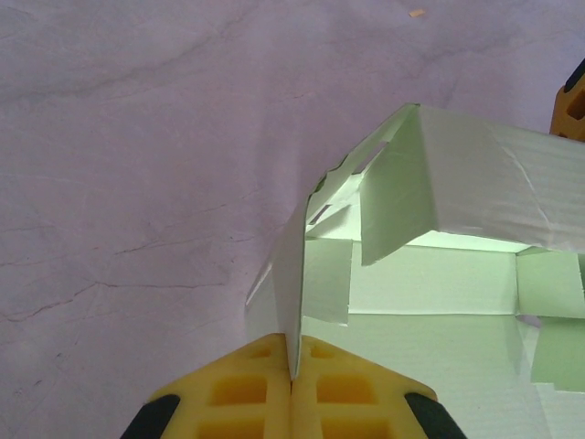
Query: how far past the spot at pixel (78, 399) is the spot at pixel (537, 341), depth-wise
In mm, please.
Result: 53 mm
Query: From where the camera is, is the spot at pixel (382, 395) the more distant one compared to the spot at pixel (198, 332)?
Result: no
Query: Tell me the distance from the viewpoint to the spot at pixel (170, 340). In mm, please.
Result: 165 mm
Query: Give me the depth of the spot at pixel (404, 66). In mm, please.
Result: 294 mm
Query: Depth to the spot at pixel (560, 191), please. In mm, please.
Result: 105 mm
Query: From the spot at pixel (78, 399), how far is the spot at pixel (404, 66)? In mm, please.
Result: 310 mm
